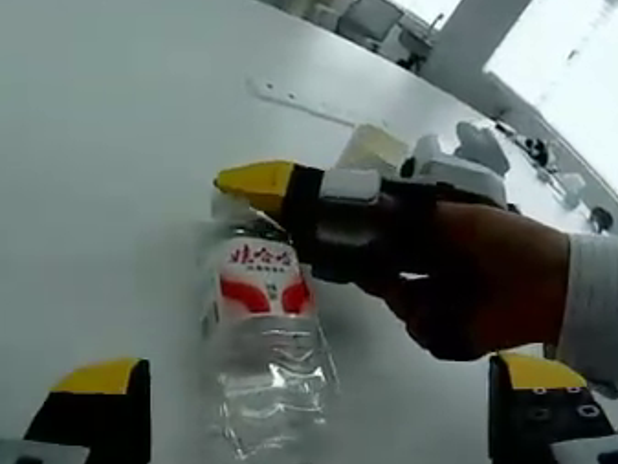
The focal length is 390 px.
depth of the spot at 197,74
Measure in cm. 42.3 cm
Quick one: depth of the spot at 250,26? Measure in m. 0.679 m
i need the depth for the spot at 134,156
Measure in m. 0.277 m
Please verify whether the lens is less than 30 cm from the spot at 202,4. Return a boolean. false
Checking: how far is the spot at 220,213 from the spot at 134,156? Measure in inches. 4.0 in
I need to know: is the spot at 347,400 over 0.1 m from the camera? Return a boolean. true
